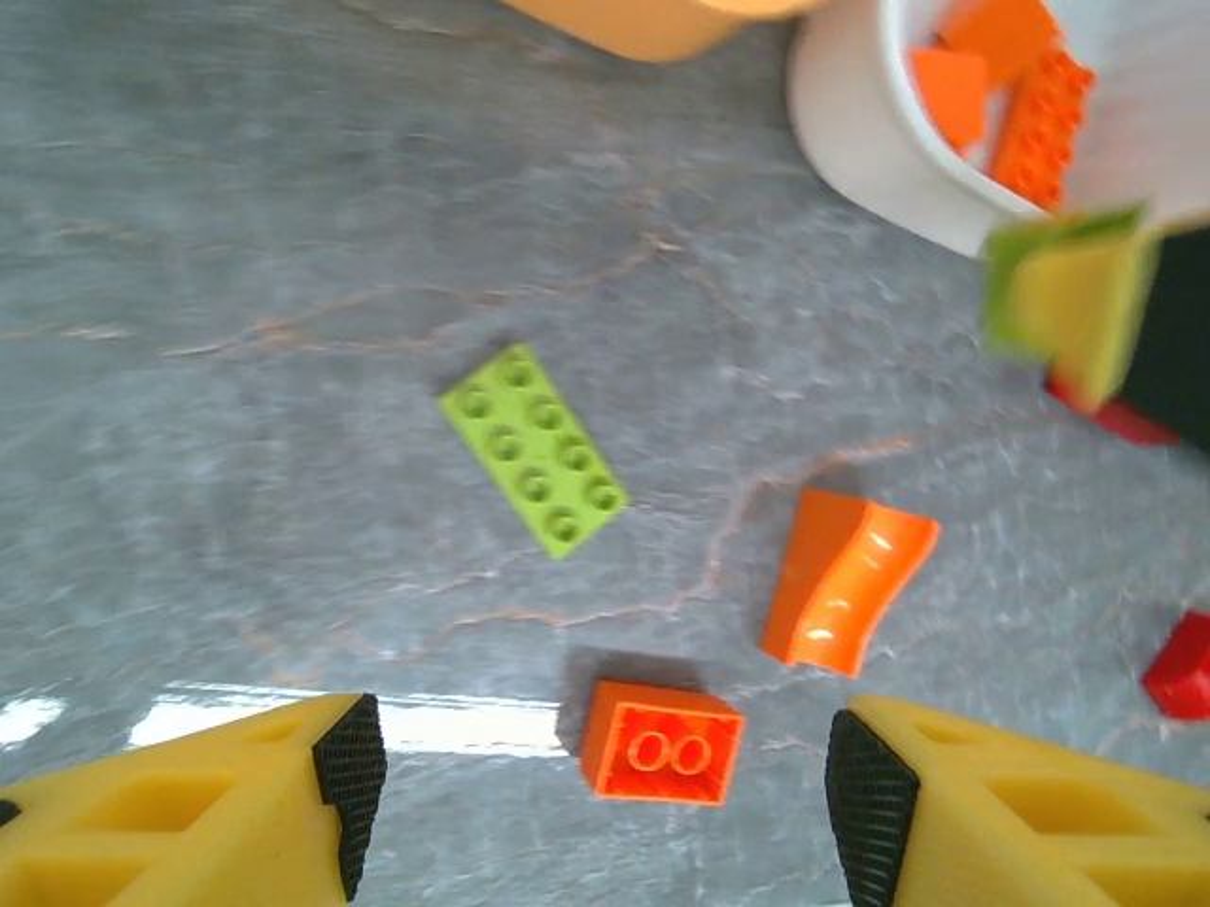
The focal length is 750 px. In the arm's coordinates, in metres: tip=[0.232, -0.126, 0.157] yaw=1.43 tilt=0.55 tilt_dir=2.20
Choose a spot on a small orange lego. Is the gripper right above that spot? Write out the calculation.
Small orange lego: pixel (662, 739)
Going straight down, the gripper lands at: (417, 537)
Gap right in the picture ≈ 0.073 m
Gap up in the picture ≈ -0.071 m
Picture right, in the arm's axes = (cos(yaw), sin(yaw)) = (cos(1.43), sin(1.43)) = (0.140, 0.990)
Picture up, in the arm's axes = (-sin(yaw), cos(yaw)) = (-0.990, 0.140)
Move = gap right · picture right + gap up · picture up = 0.073 · (0.140, 0.990) + (-0.071) · (-0.990, 0.140) = (0.081, 0.062) m
Target = tip + move = (0.232, -0.126) + (0.081, 0.062) = (0.313, -0.064) m
Distance to move = √(0.081² + 0.062²) = 0.102 m
Lined up (within 0.02 m)? 0.102 ≥ 0.02, so no
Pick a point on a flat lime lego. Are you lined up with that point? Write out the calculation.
Flat lime lego: pixel (535, 452)
Going straight down, the gripper lands at: (417, 537)
Gap right in the picture ≈ 0.036 m
Gap up in the picture ≈ 0.025 m
Picture right, in the arm's axes = (cos(yaw), sin(yaw)) = (cos(1.43), sin(1.43)) = (0.140, 0.990)
Picture up, in the arm's axes = (-sin(yaw), cos(yaw)) = (-0.990, 0.140)
Move = gap right · picture right + gap up · picture up = 0.036 · (0.140, 0.990) + 0.025 · (-0.990, 0.140) = (-0.020, 0.039) m
Target = tip + move = (0.232, -0.126) + (-0.020, 0.039) = (0.212, -0.087) m
Distance to move = √((-0.020)² + 0.039²) = 0.044 m
Lined up (within 0.02 m)? 0.044 ≥ 0.02, so no
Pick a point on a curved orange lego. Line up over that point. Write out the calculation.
Curved orange lego: pixel (846, 579)
Going straight down, the gripper lands at: (417, 537)
Gap right in the picture ≈ 0.143 m
Gap up in the picture ≈ -0.023 m
Picture right, in the arm's axes = (cos(yaw), sin(yaw)) = (cos(1.43), sin(1.43)) = (0.140, 0.990)
Picture up, in the arm's axes = (-sin(yaw), cos(yaw)) = (-0.990, 0.140)
Move = gap right · picture right + gap up · picture up = 0.143 · (0.140, 0.990) + (-0.023) · (-0.990, 0.140) = (0.043, 0.138) m
Target = tip + move = (0.232, -0.126) + (0.043, 0.138) = (0.275, 0.012) m
Distance to move = √(0.043² + 0.138²) = 0.145 m
Lined up before the move (within 0.02 m)? 0.145 ≥ 0.02, so no
